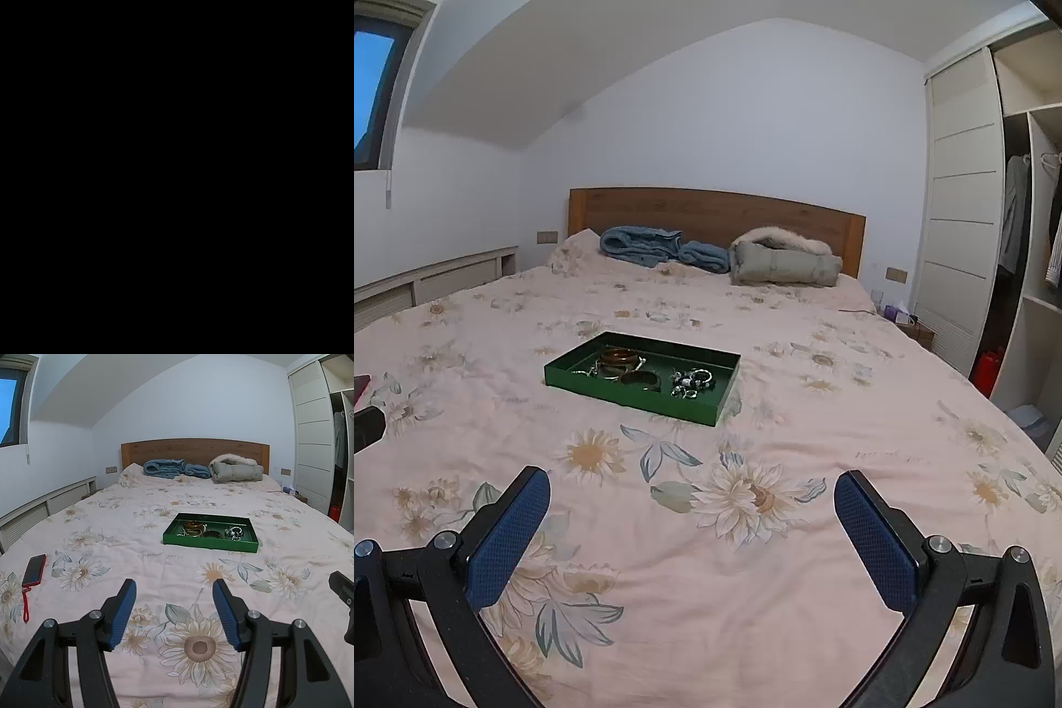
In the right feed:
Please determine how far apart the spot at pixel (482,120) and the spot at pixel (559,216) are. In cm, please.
91
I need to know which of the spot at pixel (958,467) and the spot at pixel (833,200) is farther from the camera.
spot at pixel (833,200)
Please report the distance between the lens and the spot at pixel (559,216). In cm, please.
198
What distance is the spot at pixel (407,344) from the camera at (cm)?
58
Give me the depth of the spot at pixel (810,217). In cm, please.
185
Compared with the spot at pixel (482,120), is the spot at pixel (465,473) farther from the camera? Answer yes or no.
No.
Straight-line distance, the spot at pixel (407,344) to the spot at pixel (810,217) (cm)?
202
